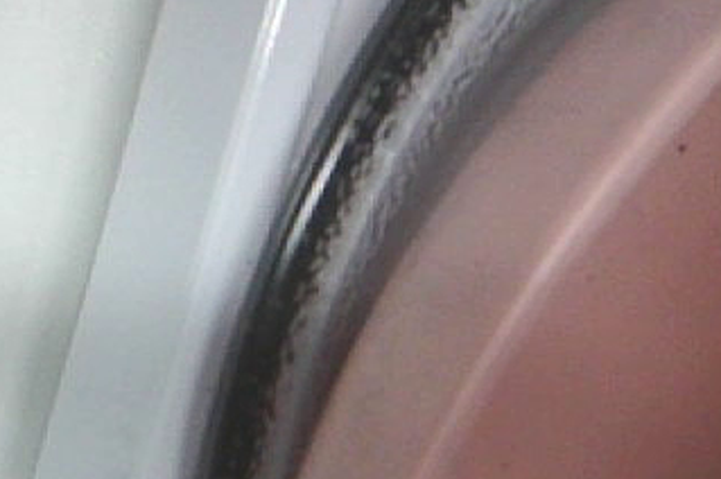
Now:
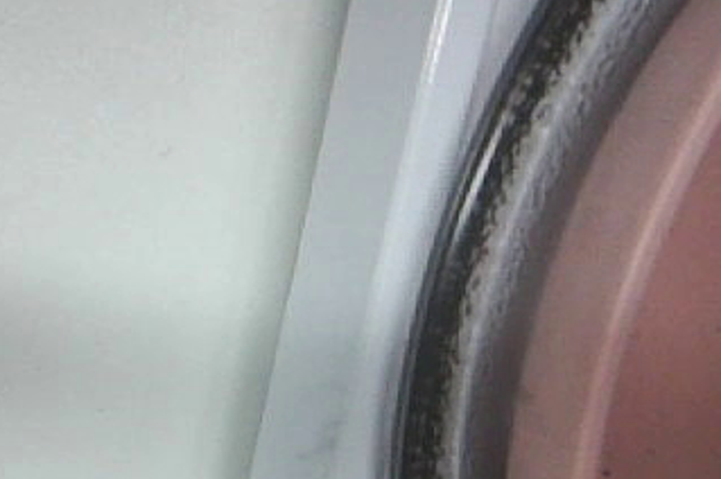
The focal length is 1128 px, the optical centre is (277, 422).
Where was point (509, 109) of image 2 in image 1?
[351, 123]
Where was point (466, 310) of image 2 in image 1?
[287, 357]
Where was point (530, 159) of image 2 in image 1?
[370, 184]
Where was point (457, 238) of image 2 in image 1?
[282, 270]
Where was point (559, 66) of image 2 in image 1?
[410, 79]
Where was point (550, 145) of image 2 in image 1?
[394, 171]
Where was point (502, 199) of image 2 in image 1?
[337, 230]
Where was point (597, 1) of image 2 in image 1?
[458, 6]
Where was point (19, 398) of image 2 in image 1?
out of view
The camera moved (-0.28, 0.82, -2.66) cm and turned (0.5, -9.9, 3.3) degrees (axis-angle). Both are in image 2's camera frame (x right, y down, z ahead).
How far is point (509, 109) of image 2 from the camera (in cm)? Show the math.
In image 1: (351, 123)
Lens distortion: small
With the camera's turn undone = (351, 123) rotated by (-0.5, 9.9, -3.3) degrees = (533, 117)
Shift in x = 533 - 509 = 24 px
Pixels from centre = 533 - 277 = 256 px
Depth = (focal length * move right - pixels from centre * move ahead) / shift = (1128 * (-0.28) - 256 * (-2.66)) / 24 = (-315.84 - (-680.96)) / 24 = 365.12 / 24 = 15.2 cm
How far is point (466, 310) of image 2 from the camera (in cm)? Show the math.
In image 1: (287, 357)
Lens distortion: small
With the camera's turn undone = (287, 357) rotated by (-0.5, 9.9, -3.3) degrees = (480, 360)
Shift in y = 360 - 310 = 50 px
Pixels from centre = 360 - 422 = -62 px
Depth = (focal length * move down - pixels from centre * move ahead) / shift = (1128 * 0.82 - (-62) * (-2.66)) / 50 = (924.96 - 164.92) / 50 = 760.04 / 50 = 15.2 cm
